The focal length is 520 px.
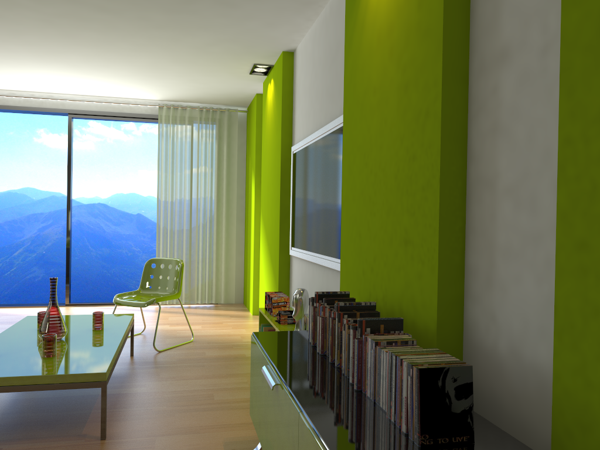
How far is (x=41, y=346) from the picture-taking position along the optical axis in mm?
3150

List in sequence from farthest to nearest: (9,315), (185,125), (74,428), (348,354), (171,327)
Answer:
(185,125), (9,315), (171,327), (74,428), (348,354)

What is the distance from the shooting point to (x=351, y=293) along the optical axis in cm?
267

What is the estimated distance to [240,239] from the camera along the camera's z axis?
7025 millimetres

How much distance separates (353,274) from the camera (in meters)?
2.64

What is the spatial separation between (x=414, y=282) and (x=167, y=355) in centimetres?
294

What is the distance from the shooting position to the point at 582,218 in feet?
3.77

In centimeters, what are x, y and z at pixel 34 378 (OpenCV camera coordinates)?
(-131, 76, 258)

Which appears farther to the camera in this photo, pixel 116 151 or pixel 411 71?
pixel 116 151

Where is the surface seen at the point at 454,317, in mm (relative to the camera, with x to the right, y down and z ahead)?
(535, 322, 1800)

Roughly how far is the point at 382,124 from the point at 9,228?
11.6 m

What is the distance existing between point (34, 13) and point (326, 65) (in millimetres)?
2222

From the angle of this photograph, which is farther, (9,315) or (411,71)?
(9,315)

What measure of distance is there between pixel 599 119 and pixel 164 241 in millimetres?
6068

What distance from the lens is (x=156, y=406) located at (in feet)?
10.3

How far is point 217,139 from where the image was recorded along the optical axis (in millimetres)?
6807

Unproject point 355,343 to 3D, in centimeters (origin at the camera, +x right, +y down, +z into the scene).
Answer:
(18, 39, 172)

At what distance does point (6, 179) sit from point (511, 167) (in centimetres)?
1236

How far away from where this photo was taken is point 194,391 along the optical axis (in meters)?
3.42

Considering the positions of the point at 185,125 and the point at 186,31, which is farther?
the point at 185,125

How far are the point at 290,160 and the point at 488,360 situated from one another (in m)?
3.21

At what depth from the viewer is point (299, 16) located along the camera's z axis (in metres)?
3.81

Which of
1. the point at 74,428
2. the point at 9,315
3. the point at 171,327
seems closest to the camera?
the point at 74,428
